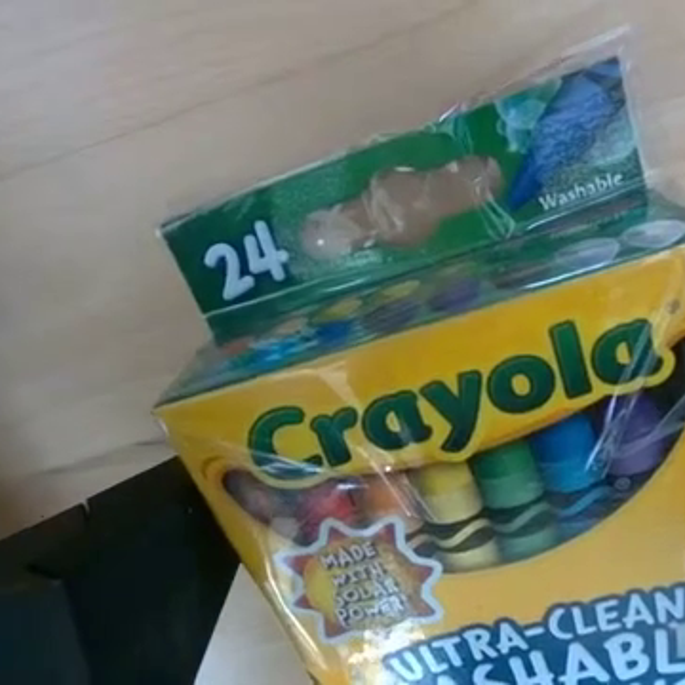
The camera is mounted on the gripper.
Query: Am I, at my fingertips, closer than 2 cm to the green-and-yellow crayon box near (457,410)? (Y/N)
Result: N
